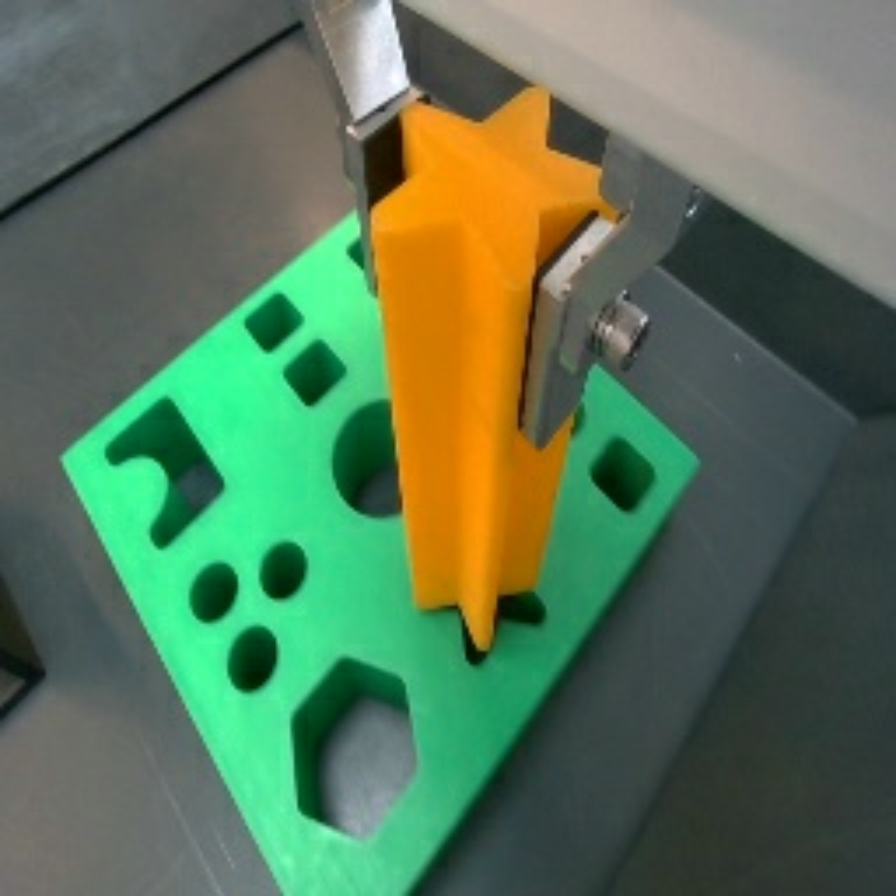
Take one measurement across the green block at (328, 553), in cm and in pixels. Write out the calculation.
Physical span: about 24.3 cm
Edge pixels: (117, 409), (543, 699)
Span in the image = sqrt((543 - 117)^2 + (699 - 409)^2) = 515 px
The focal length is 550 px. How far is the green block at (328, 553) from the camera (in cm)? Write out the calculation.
Depth = focal length * physical span / span in the image = 550 * 24.3 / 515 = 26.0 cm
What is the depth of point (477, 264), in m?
0.116
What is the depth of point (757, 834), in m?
0.211
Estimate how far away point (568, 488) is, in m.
0.266
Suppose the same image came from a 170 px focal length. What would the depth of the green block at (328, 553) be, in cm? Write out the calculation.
Depth = focal length * physical span / span in the image = 170 * 24.3 / 515 = 8.0 cm
